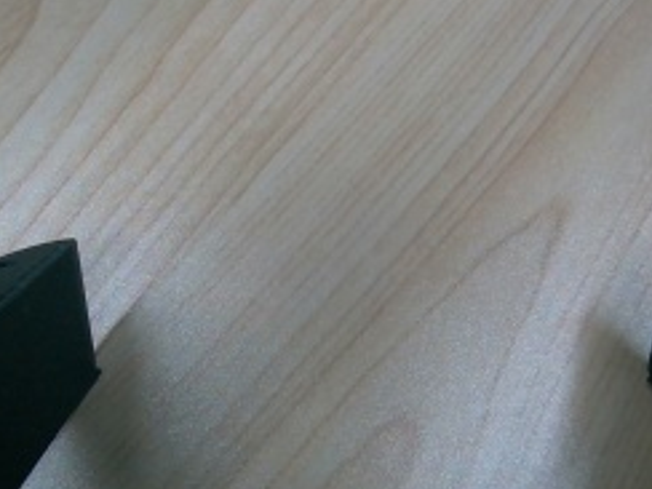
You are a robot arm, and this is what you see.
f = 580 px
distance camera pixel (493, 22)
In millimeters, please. 129 mm.
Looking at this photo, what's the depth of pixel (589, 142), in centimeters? 11.5 cm.
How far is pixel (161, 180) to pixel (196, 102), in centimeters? 1.9 cm.
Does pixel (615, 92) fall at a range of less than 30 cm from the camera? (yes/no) Yes.
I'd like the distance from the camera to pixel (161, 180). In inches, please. 4.4 in.
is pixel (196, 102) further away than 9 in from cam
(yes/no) No.
